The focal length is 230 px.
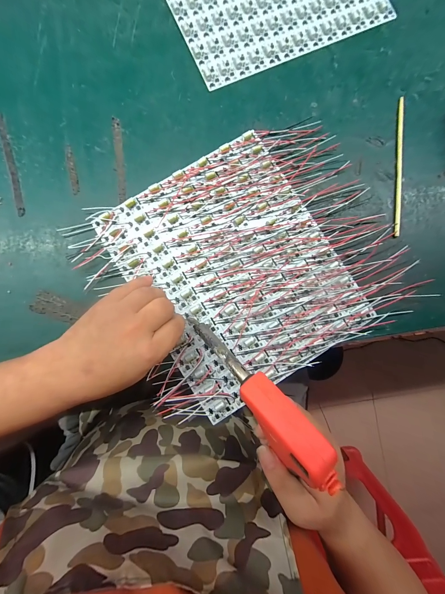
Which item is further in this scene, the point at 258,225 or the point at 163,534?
the point at 258,225

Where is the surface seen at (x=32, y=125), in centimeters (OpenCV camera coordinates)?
(-24.8, -22.4, 30.3)

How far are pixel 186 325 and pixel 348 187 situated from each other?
27.7 centimetres

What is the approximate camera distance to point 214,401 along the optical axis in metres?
0.280

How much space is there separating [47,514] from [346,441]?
59.92 inches

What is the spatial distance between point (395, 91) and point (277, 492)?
51.7cm

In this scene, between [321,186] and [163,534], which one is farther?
[321,186]

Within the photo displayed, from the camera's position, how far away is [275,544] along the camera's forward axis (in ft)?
0.687

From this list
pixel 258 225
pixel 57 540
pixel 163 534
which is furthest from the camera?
pixel 258 225

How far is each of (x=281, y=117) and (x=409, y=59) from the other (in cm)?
21.4

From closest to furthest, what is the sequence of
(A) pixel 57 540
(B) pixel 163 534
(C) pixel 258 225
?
(A) pixel 57 540 → (B) pixel 163 534 → (C) pixel 258 225

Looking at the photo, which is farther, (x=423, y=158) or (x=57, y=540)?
(x=423, y=158)

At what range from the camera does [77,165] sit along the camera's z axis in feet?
0.978

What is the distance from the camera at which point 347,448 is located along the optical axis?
104.6 cm

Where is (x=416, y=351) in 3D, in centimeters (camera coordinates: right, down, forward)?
(81.3, 22.6, 96.6)

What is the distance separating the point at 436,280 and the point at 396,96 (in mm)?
262

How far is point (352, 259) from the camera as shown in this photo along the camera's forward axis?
0.297 meters

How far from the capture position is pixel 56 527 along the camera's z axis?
18.1 cm

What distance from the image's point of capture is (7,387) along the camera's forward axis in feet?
0.590

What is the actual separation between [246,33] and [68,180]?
12.43 inches

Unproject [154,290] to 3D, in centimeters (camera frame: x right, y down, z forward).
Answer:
(-7.0, -0.7, 23.7)

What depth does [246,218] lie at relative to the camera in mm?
295

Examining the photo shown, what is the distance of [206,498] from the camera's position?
0.248 m
